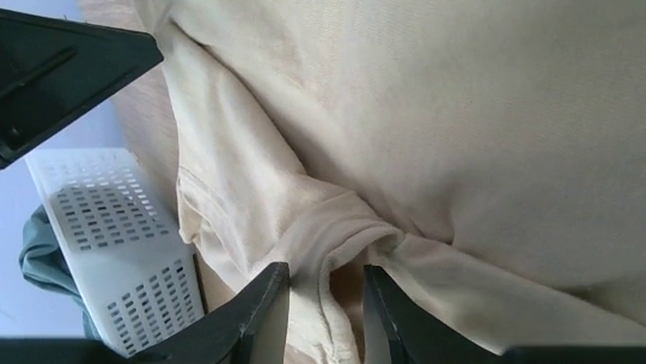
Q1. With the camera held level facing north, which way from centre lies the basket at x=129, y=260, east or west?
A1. west

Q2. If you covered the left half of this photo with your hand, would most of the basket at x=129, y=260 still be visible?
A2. no

